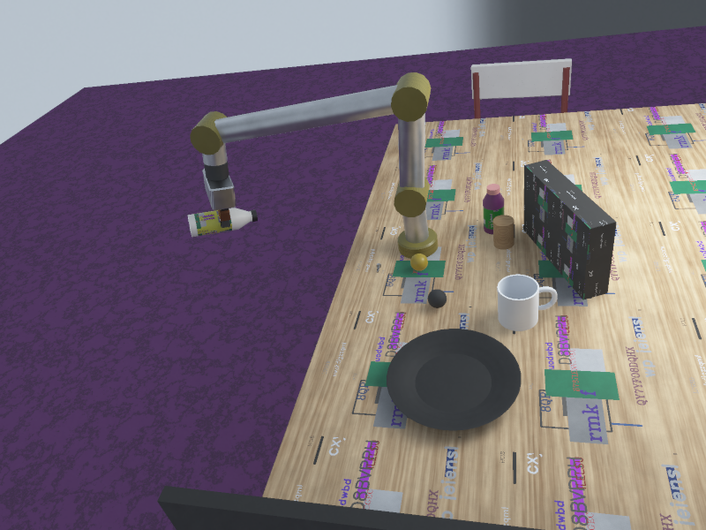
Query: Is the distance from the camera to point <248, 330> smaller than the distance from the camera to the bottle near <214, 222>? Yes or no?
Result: no
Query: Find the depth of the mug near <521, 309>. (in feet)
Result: 3.6 ft
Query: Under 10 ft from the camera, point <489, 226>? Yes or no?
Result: yes
